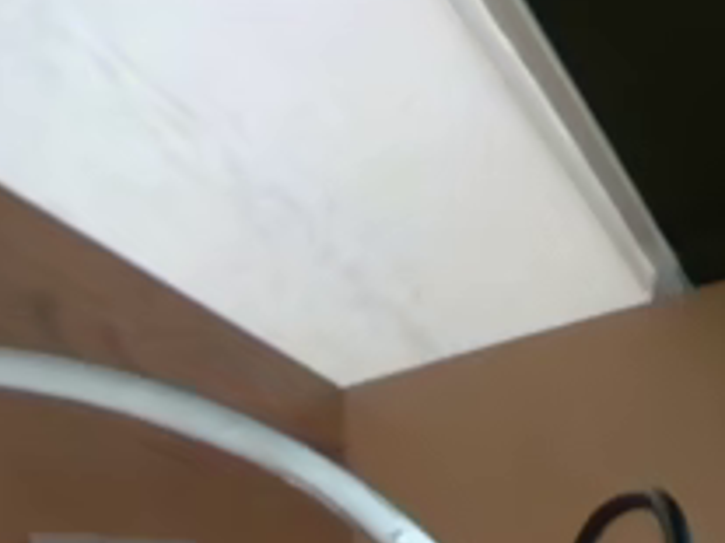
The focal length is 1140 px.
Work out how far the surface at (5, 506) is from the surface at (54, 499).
Estimated: 0.046m.
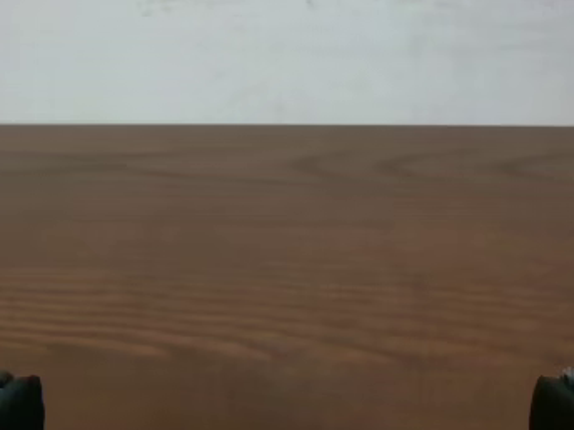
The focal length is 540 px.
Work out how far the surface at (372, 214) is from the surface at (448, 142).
Estimated: 0.168m.
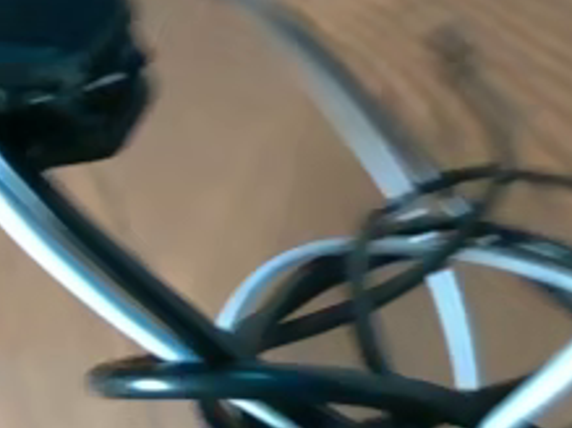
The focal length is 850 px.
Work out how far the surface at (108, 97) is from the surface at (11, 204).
Estimated: 0.018m.
